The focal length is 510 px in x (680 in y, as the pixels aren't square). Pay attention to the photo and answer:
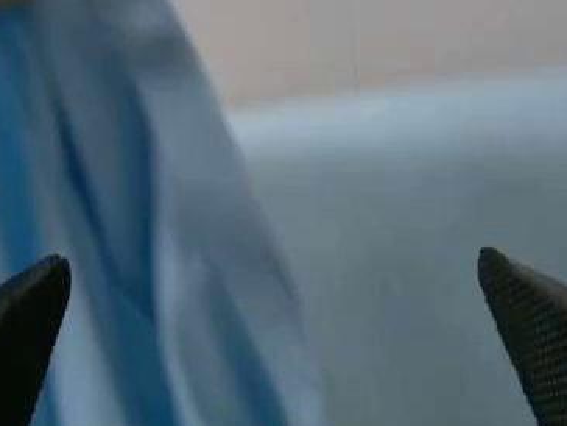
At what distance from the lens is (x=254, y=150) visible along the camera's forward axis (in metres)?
0.620

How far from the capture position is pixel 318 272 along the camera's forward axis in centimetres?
57.6

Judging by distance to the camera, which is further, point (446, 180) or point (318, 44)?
point (318, 44)

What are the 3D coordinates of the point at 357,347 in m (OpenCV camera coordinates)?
(0.080, 0.111, 0.559)

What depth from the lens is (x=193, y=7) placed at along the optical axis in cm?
75.6

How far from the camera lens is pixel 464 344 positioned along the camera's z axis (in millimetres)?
484

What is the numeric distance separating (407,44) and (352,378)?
29.1 cm

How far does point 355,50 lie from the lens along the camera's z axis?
0.644 metres

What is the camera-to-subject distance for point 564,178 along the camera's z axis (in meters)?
0.429

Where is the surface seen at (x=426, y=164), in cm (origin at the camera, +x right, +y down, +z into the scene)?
(13.1, -3.3, 49.3)

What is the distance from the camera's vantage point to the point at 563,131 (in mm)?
440

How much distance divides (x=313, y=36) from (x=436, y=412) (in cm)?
37.3

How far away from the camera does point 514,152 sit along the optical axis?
452 mm

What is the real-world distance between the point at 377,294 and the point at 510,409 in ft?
0.473

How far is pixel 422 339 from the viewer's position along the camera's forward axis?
509 millimetres

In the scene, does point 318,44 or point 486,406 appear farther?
point 318,44

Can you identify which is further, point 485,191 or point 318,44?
point 318,44

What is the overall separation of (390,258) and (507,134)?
13.3 centimetres

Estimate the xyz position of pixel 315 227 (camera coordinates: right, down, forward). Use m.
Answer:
(0.034, 0.013, 0.572)

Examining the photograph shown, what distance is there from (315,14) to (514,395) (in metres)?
0.404
